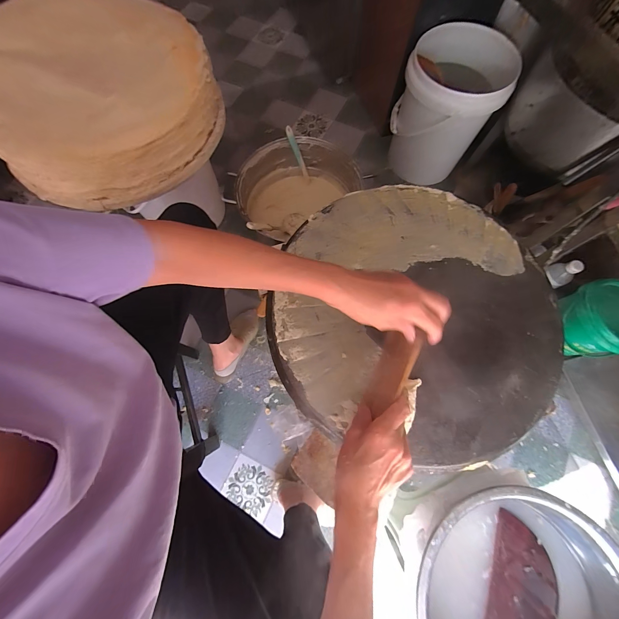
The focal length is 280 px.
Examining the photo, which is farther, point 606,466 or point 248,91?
point 248,91

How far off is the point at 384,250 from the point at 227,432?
68.1 centimetres

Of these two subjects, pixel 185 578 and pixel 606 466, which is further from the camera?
pixel 606 466

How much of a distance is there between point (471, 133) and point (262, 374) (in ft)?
3.431

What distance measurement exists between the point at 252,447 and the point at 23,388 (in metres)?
0.724

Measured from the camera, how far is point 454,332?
45.2 centimetres

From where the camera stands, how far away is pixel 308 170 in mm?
991

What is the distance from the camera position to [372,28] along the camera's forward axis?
1.040 metres

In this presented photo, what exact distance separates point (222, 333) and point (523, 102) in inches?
39.29

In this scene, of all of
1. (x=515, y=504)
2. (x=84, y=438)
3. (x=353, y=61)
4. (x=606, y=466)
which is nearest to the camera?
(x=84, y=438)

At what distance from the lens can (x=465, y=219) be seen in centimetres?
52.7

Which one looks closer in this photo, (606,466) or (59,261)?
(59,261)

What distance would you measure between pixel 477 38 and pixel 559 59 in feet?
0.831

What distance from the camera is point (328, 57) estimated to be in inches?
50.59

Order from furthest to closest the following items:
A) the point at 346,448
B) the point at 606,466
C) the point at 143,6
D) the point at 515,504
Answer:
the point at 606,466 > the point at 143,6 > the point at 515,504 > the point at 346,448

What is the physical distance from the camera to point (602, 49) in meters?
0.558

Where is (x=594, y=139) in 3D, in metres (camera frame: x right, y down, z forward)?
(0.667, -0.398, 0.658)

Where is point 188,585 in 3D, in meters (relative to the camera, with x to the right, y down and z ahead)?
(-0.164, 0.374, 0.380)

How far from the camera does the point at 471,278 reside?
0.484 metres

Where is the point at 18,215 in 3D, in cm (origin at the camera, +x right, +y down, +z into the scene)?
(-21.6, -7.0, 20.9)

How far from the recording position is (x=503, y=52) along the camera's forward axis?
0.783 meters

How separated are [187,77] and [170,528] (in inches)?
29.81

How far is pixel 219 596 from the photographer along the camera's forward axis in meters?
0.375
